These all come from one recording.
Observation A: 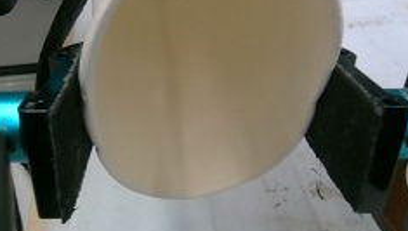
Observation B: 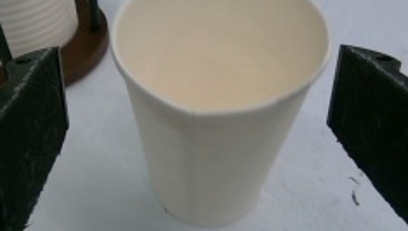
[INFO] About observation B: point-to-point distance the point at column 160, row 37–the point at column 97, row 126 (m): 0.082
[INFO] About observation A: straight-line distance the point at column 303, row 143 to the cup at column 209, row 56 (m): 0.151
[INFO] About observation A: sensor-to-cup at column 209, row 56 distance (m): 0.148
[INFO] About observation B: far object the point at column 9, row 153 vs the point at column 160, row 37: point at column 160, row 37
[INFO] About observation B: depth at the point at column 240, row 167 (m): 0.135
